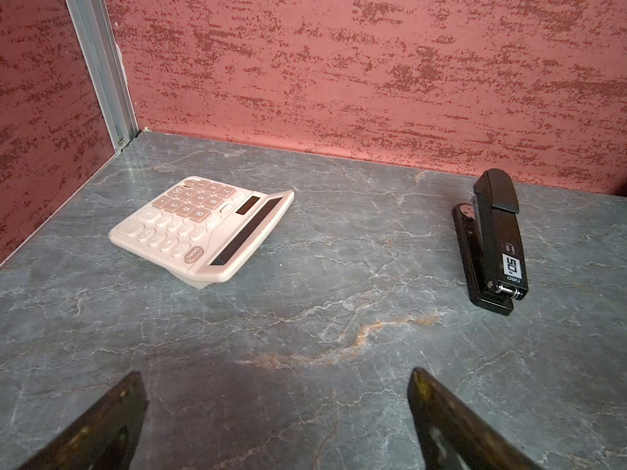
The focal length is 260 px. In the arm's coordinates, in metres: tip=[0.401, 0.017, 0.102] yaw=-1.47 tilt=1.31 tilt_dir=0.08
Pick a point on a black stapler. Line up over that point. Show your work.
Black stapler: pixel (488, 235)
Where the gripper would land: (261, 447)
Error right in the image ≈ 0.208 m
Error up in the image ≈ 0.148 m
Image right, in the arm's axes = (cos(yaw), sin(yaw)) = (cos(-1.47), sin(-1.47)) = (0.101, -0.995)
Image up, in the arm's axes = (-sin(yaw), cos(yaw)) = (0.995, 0.101)
Move = error right × image right + error up × image up = 0.208 × (0.101, -0.995) + 0.148 × (0.995, 0.101) = (0.168, -0.192) m
Goal = tip + move = (0.401, 0.017) + (0.168, -0.192) = (0.569, -0.175) m
Distance to move = √(0.168² + (-0.192)²) = 0.255 m
Already lined up (within 0.02 m)? 0.255 ≥ 0.02, so no
